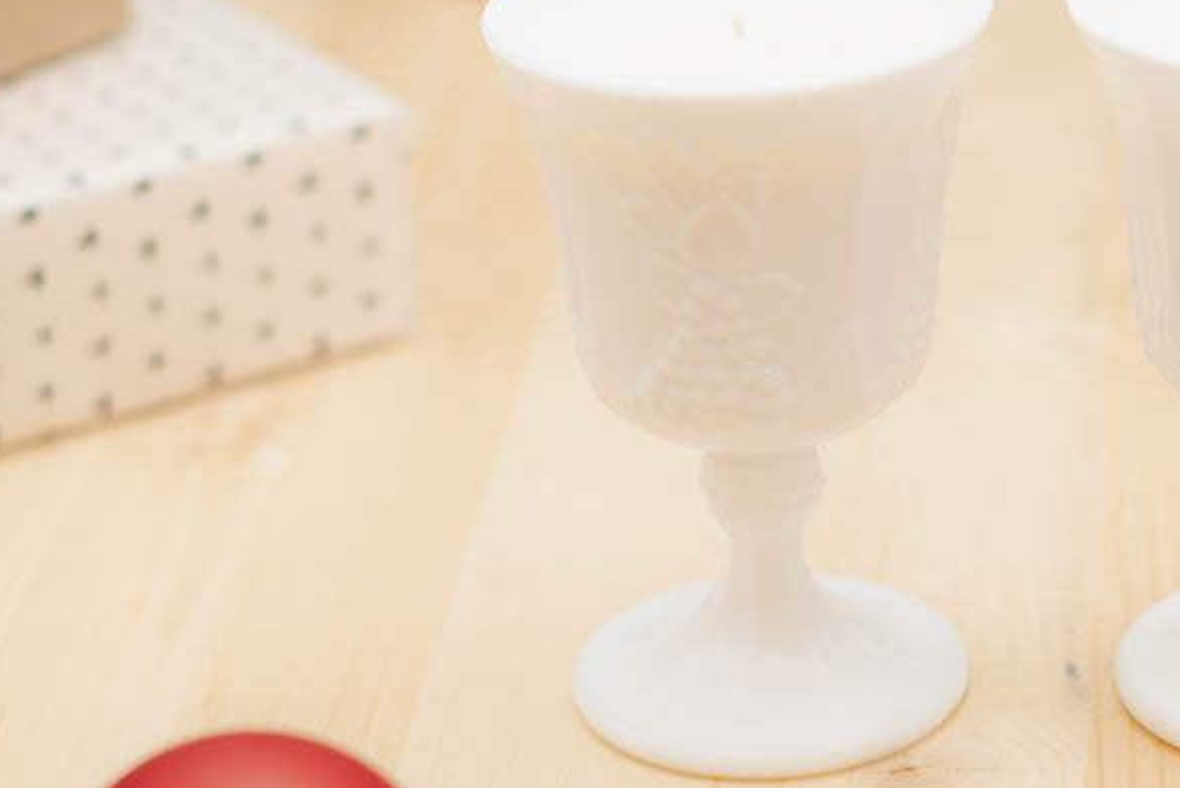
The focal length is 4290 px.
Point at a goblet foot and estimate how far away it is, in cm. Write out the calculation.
Pixel: (768, 686)
Endpoints: (572, 690), (963, 672)
Apparent size = √((963 - 572)² + (690 - 672)²) = 391 px
Physical size ≈ 6.6 cm
Distance = focal length × physical size / apparent size = 4290 × 6.6 / 391 = 72.4 cm
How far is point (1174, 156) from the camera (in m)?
0.672
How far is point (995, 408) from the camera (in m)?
0.814
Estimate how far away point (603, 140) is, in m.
0.664
